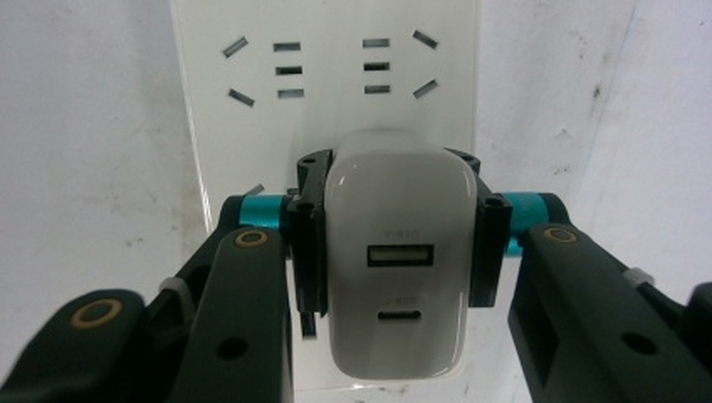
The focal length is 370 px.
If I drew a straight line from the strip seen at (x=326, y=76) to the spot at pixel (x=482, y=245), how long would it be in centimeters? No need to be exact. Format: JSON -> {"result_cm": 6}
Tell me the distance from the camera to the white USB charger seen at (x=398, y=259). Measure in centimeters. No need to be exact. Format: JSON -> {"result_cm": 7}
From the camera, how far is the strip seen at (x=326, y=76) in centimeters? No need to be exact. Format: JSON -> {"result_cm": 11}
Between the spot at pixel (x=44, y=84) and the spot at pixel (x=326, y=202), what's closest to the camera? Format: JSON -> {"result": "spot at pixel (x=326, y=202)"}
